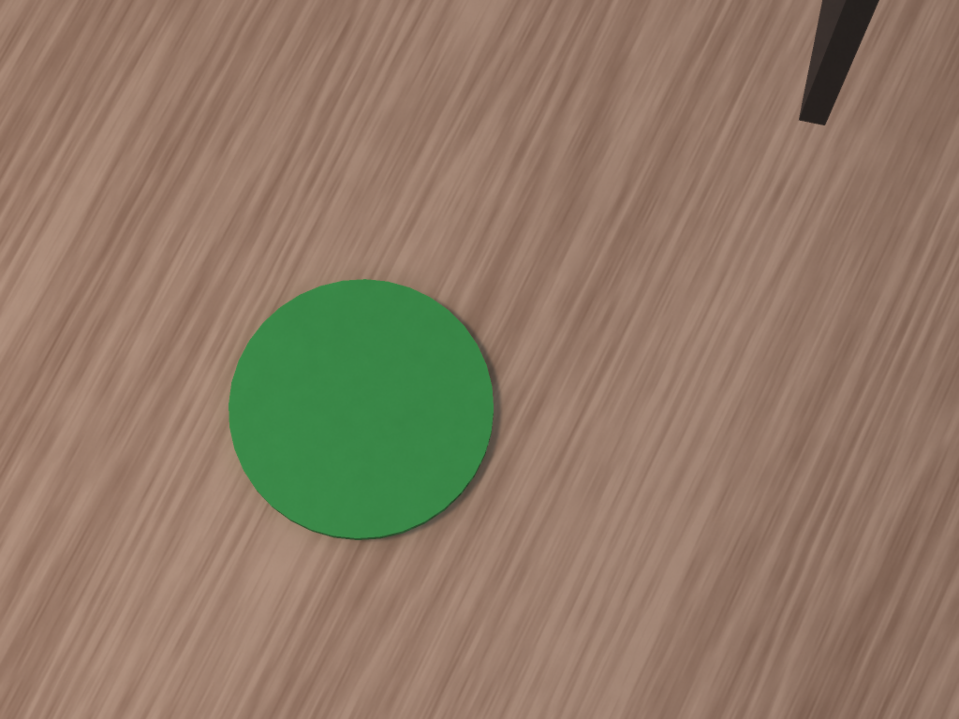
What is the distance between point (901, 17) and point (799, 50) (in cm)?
3.8

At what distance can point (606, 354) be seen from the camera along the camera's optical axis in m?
0.729

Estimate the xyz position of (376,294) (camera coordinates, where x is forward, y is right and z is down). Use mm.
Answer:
(730, -35, -22)

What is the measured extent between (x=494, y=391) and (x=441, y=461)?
30 mm

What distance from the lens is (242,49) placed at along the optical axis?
0.755 m

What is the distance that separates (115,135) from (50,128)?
23 millimetres

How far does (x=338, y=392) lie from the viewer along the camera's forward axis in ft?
2.368

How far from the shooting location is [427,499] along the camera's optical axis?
71.3cm

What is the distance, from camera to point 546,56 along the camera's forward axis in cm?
75.4

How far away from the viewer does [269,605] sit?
709 mm

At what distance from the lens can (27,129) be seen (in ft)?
2.456

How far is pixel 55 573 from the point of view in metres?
0.712

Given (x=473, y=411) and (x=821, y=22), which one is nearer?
(x=821, y=22)

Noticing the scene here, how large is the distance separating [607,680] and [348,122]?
20.9 centimetres

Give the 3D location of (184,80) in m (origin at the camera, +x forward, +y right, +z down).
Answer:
(0.752, -0.102, -0.096)

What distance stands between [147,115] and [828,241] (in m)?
0.236

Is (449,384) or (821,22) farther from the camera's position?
(449,384)

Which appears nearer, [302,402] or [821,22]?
[821,22]

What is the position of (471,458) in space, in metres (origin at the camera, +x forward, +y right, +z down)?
(0.716, -0.003, 0.032)

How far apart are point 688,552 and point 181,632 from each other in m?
0.167

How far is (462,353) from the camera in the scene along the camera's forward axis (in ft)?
2.378
